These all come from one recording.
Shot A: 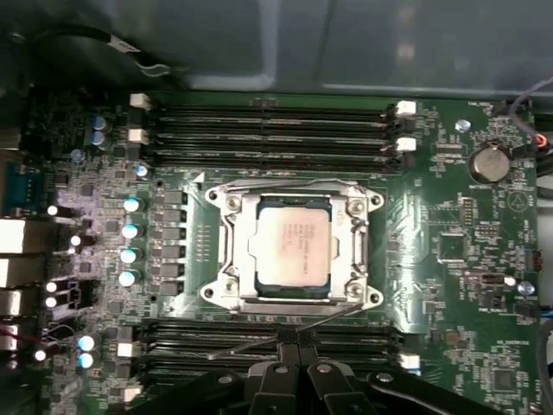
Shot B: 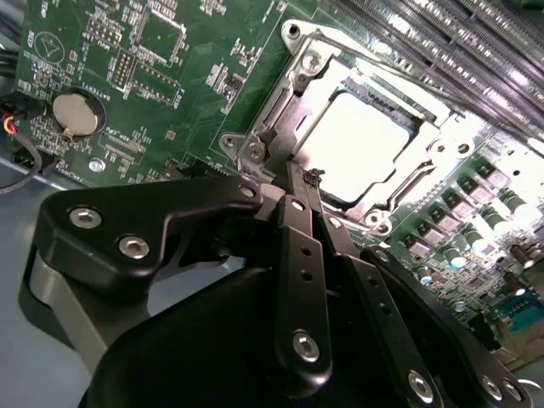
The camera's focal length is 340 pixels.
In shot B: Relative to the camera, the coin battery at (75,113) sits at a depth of 14.9 centimetres.
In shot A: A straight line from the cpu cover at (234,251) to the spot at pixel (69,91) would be 13.9 centimetres long.
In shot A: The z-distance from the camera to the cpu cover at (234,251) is 19.1 centimetres.
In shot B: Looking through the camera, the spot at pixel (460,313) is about 21.6 centimetres away.
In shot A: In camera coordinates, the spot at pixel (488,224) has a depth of 19.8 centimetres.
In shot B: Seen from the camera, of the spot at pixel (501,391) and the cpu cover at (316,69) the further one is the cpu cover at (316,69).
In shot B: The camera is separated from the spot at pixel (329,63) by 13.3 centimetres.
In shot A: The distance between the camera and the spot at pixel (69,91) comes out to 20.4 centimetres.
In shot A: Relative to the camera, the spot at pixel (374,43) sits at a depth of 15.4 centimetres.
